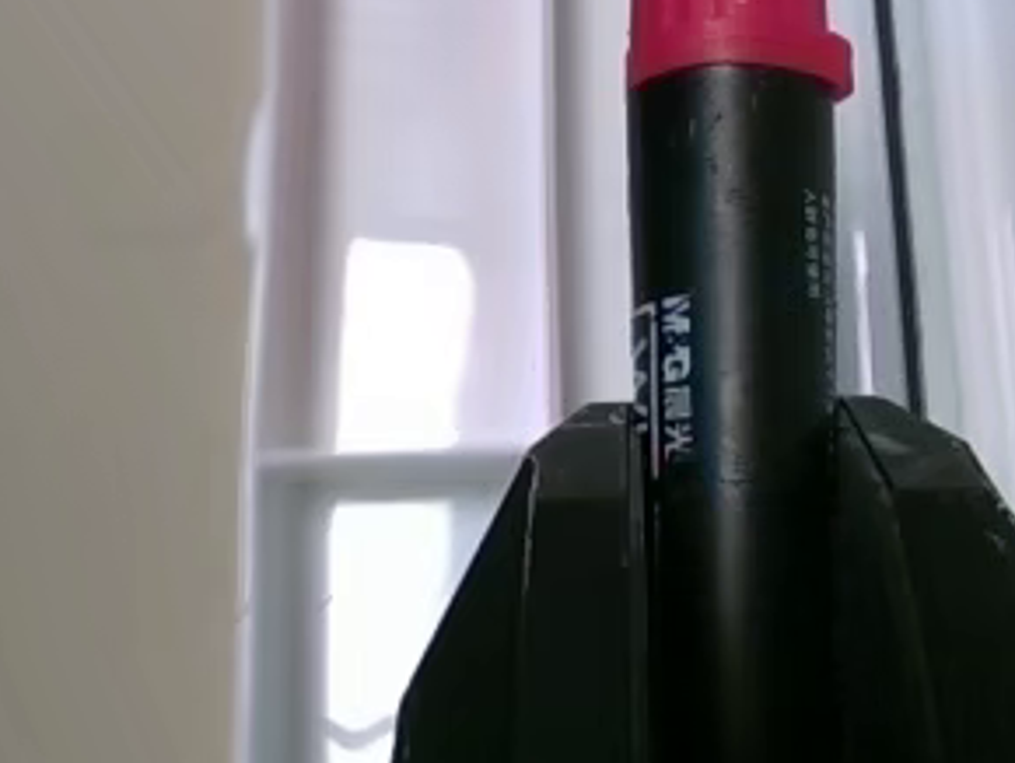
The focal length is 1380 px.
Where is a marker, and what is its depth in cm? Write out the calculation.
Pixel: (736, 57)
Endpoints: (645, 411), (831, 411)
Size in the image = 831 - 645 = 186 px
Actual size: about 1.6 cm
Distance from the camera = focal length * actual size / size in the image = 1380 * 1.6 / 186 = 11.9 cm
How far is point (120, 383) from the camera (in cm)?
17.8
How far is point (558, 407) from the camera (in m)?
0.172
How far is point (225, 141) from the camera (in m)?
0.187
